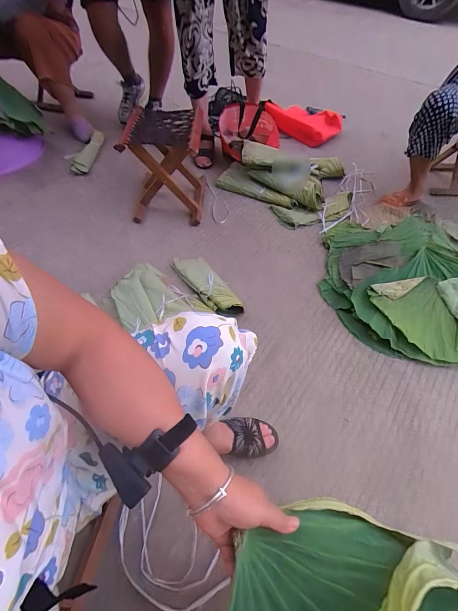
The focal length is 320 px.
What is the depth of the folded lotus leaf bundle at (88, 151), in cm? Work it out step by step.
Endpoints: (98, 130), (75, 174)
Physical span ≈ 24.6 cm
Span in the image = √((98 - 75)² + (174 - 130)²) = 50 px
Distance = focal length · physical span / span in the image = 320 · 24.6 / 50 = 157.4 cm
